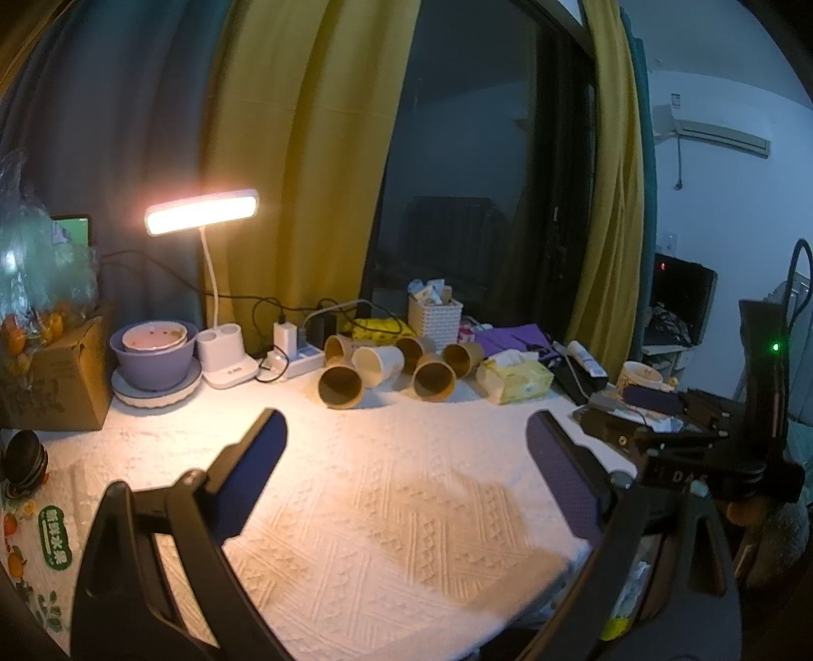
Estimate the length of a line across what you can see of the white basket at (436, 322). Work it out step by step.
Real span: about 11.2 cm
Edges: (408, 323), (458, 326)
Apparent span = sqrt((458 - 408)^2 + (326 - 323)^2) = 50 px
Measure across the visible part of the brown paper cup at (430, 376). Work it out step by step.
Real span: about 7.5 cm
Edges: (414, 372), (455, 384)
Apparent span = sqrt((455 - 414)^2 + (384 - 372)^2) = 43 px
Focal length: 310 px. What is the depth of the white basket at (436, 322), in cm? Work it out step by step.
Depth = focal length * real span / apparent span = 310 * 11.2 / 50 = 69.4 cm
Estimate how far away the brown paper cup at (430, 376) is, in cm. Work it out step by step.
Depth = focal length * real span / apparent span = 310 * 7.5 / 43 = 54.1 cm
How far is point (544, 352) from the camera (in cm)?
67.6
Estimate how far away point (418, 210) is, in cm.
86.0
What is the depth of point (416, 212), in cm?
85.5
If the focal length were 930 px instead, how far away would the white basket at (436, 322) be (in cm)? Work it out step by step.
Depth = focal length * real span / apparent span = 930 * 11.2 / 50 = 208.3 cm
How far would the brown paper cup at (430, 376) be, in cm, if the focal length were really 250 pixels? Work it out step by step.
Depth = focal length * real span / apparent span = 250 * 7.5 / 43 = 43.6 cm
